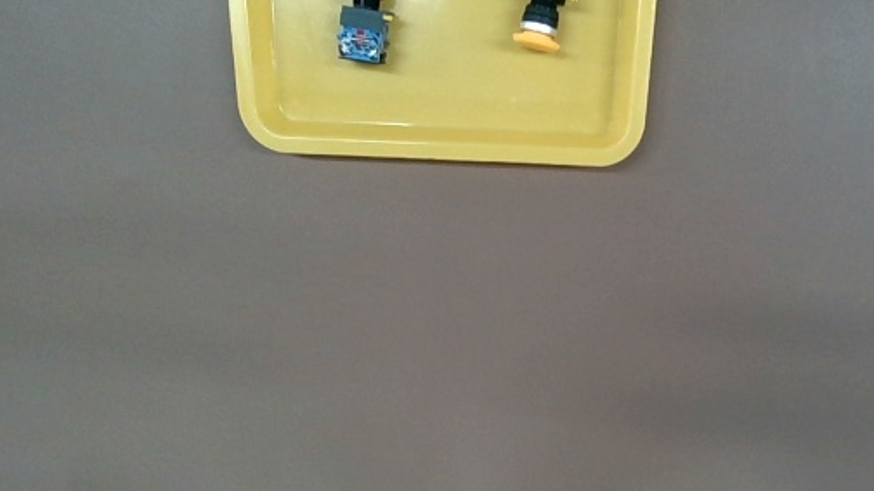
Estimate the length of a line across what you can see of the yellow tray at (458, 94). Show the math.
Physical span ≈ 33.5 cm
Edges: (233, 34), (652, 34)
Apparent span = 652 − 233 = 419 px
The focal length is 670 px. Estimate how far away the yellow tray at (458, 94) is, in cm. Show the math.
Depth = focal length × physical span / apparent span = 670 × 33.5 / 419 = 53.6 cm
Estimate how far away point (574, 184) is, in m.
0.60
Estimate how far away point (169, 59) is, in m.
0.56
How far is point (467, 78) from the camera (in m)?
0.57
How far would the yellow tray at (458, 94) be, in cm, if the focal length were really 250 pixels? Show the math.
Depth = focal length × physical span / apparent span = 250 × 33.5 / 419 = 20.0 cm
